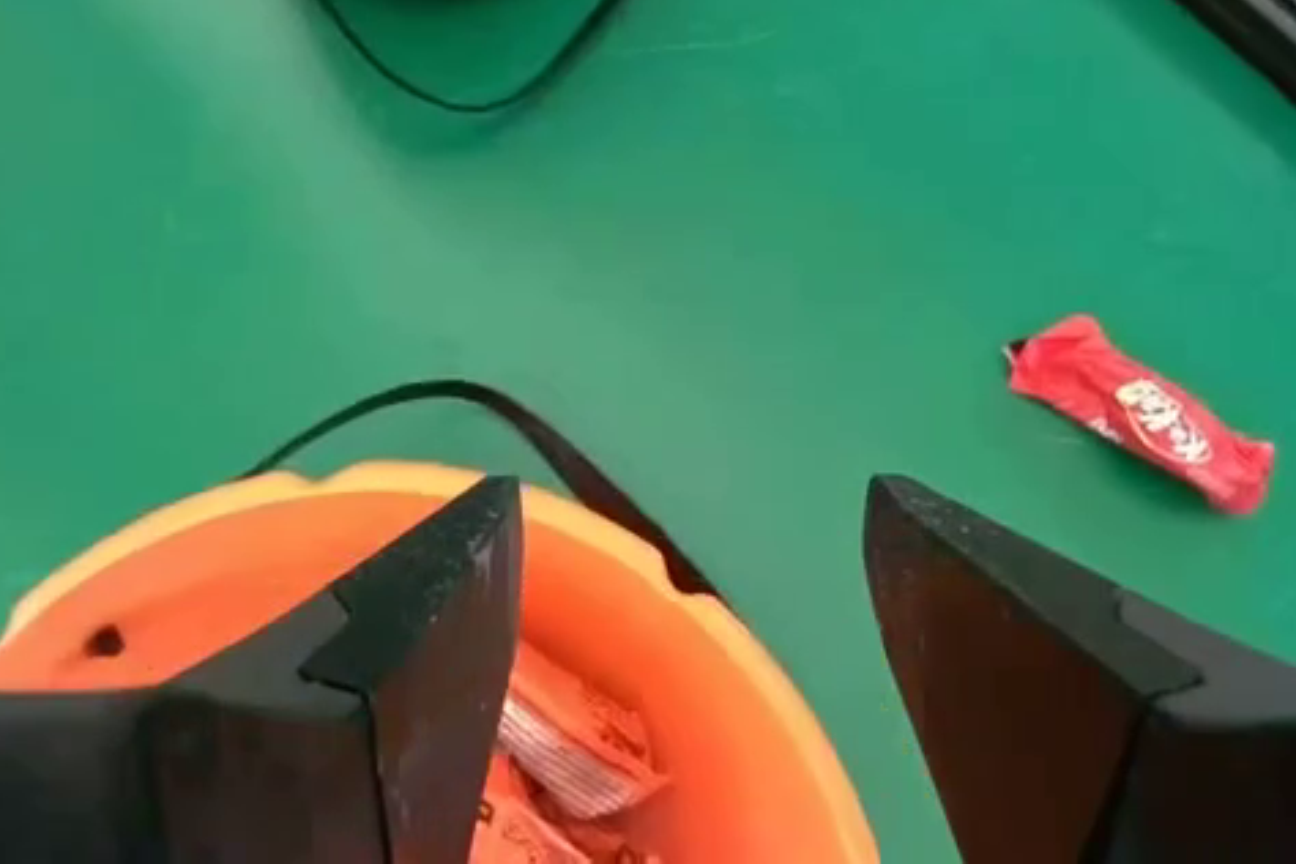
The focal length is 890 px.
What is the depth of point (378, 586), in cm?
7.4
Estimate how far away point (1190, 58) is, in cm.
33.6
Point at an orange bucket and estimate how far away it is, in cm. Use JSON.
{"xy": [225, 559], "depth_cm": 16.8}
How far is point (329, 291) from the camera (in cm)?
31.5
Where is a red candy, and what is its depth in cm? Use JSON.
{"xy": [1075, 373], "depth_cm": 28.9}
